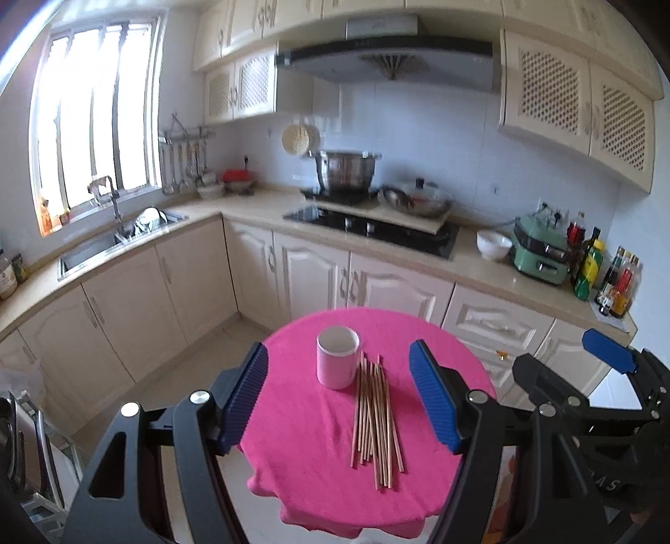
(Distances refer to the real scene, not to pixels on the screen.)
the spot at pixel [145, 133] to the spot at pixel [314, 96] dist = 44.8 inches
the spot at pixel [259, 437]-the spot at pixel [145, 133] closer to camera = the spot at pixel [259, 437]
the spot at pixel [485, 102] distance from lens = 33.2 inches
camera depth of the spot at pixel [314, 96] = 49.8 inches
